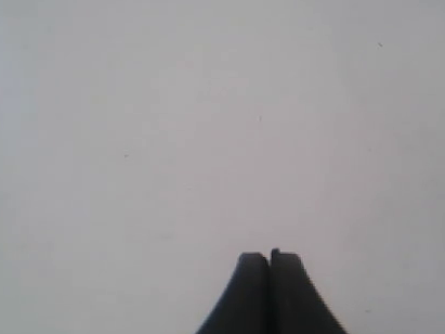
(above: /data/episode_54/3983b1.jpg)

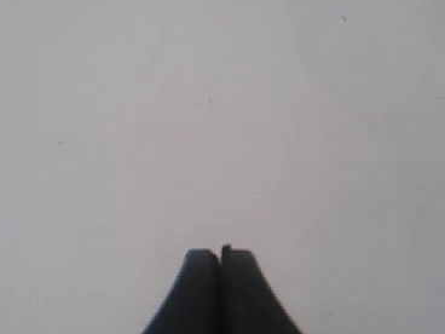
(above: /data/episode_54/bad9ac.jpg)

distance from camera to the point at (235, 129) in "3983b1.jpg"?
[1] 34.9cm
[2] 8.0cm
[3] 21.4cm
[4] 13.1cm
1
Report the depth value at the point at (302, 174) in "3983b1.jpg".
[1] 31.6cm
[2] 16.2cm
1
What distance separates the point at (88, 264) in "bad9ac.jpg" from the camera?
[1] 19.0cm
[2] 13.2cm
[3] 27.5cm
3
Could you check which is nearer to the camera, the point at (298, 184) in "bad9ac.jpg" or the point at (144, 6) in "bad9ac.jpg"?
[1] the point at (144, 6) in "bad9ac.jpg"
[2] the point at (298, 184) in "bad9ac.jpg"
2
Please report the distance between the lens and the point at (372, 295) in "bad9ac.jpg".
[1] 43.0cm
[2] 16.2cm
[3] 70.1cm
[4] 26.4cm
4
